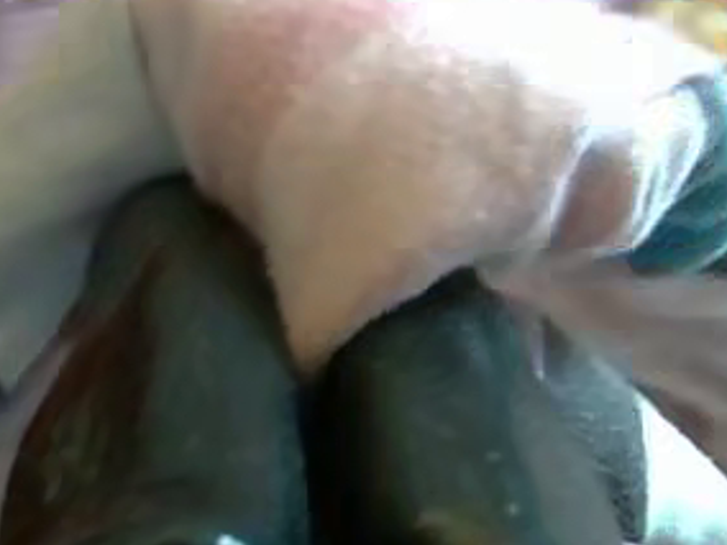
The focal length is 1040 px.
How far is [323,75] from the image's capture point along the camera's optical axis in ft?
0.229

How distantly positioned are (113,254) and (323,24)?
0.024 meters

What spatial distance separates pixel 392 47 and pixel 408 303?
18 millimetres

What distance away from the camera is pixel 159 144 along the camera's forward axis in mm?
84

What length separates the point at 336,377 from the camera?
0.063 m

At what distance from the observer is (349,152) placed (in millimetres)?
66

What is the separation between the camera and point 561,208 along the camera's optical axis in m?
0.072

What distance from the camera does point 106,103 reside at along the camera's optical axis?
84mm

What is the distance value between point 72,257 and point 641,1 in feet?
2.000

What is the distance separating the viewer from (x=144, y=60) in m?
0.082

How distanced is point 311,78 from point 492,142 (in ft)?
0.044

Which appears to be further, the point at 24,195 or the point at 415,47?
the point at 24,195

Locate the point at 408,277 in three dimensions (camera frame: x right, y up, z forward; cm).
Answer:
(0.2, 0.0, 6.4)

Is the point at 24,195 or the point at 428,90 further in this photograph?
the point at 24,195

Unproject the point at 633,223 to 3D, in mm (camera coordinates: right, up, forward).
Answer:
(18, 3, 74)

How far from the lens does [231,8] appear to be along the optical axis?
0.247ft

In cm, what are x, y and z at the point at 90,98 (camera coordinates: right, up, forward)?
(-2.3, 1.5, 8.4)

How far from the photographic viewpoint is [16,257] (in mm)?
93

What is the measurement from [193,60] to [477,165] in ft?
0.084

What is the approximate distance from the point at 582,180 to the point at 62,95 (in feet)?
0.145
